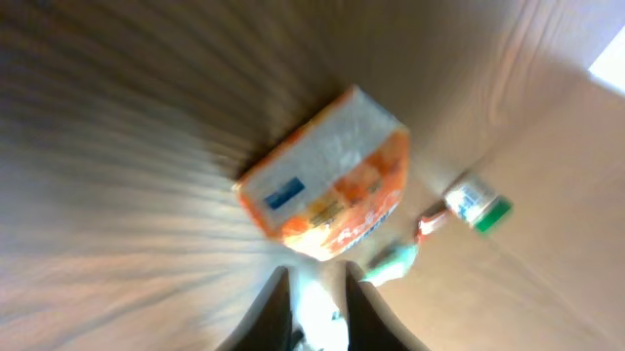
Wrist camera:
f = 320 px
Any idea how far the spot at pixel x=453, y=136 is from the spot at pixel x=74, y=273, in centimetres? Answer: Best guess: 27.4 centimetres.
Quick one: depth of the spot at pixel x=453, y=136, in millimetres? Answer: 274 millimetres.
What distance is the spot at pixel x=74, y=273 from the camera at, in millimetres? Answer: Approximately 85 millimetres.
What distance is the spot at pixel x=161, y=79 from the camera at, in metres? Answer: I'd estimate 0.062 metres.
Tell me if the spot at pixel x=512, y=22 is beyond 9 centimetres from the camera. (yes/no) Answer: yes
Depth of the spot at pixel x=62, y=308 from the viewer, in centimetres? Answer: I'd estimate 9.3 centimetres.
